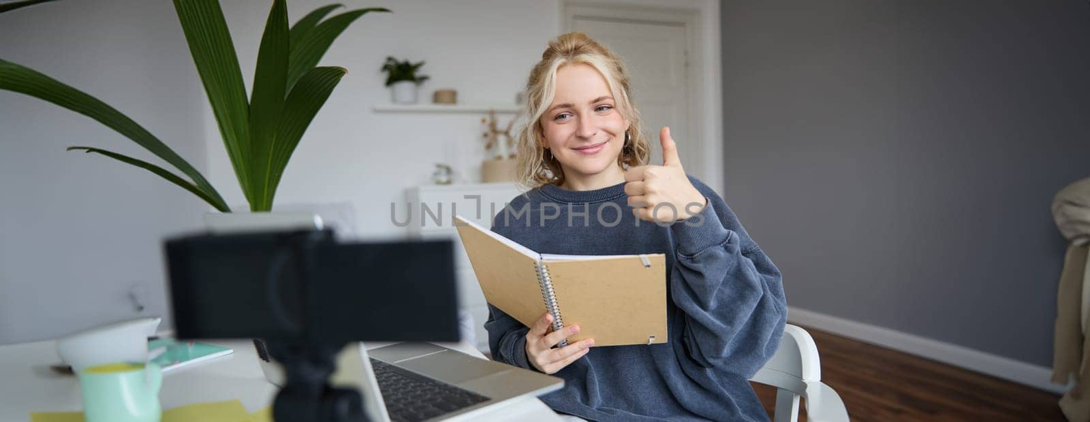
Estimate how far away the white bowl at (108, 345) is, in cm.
79.7
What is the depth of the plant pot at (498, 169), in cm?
388.3
